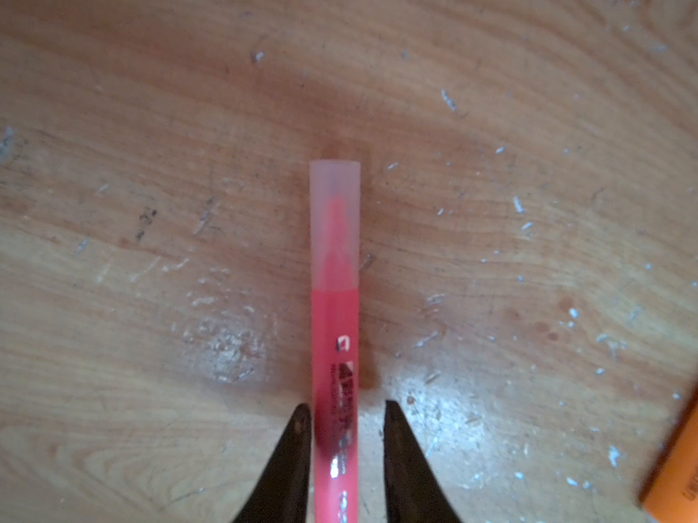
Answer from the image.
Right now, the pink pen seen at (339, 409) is 0.8 centimeters from the gripper tips.
